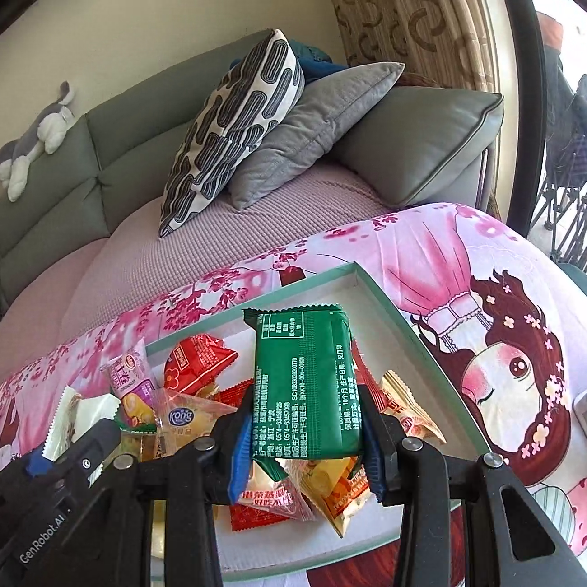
(1) A robot reported the green packet located at column 308, row 414 as the more distant object compared with the red packet located at column 200, row 357. Was that report accurate?
Solution: No.
(2) Scanning sideways across the image, starting from which edge, left or right, would the red packet located at column 200, row 357 turn up later?
Solution: Right.
(3) Cropping steadily from the left border, which object starts losing pixels first: the green packet located at column 308, row 414 or the red packet located at column 200, row 357?
Solution: The red packet.
